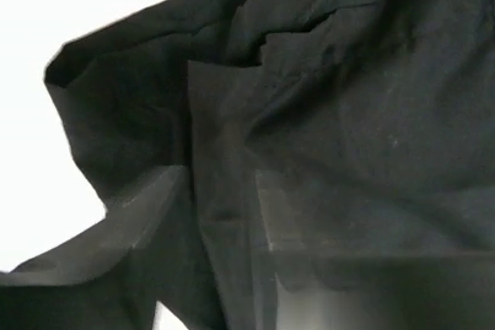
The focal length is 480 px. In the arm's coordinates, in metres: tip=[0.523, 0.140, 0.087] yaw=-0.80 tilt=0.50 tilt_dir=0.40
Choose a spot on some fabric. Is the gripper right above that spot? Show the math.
Fabric: pixel (378, 88)
Going straight down, the gripper lands at: (194, 106)
Offset right in the picture ≈ 0.075 m
Offset up in the picture ≈ 0.008 m
Picture right, in the arm's axes = (cos(yaw), sin(yaw)) = (cos(-0.80), sin(-0.80)) = (0.697, -0.717)
Picture up, in the arm's axes = (-sin(yaw), cos(yaw)) = (0.717, 0.697)
Move = offset right × picture right + offset up × picture up = 0.075 × (0.697, -0.717) + 0.008 × (0.717, 0.697) = (0.058, -0.048) m
Goal = tip + move = (0.523, 0.140) + (0.058, -0.048) = (0.581, 0.092) m
Distance to move = √(0.058² + (-0.048)²) = 0.075 m
Lined up (within 0.02 m)? 0.075 ≥ 0.02, so no
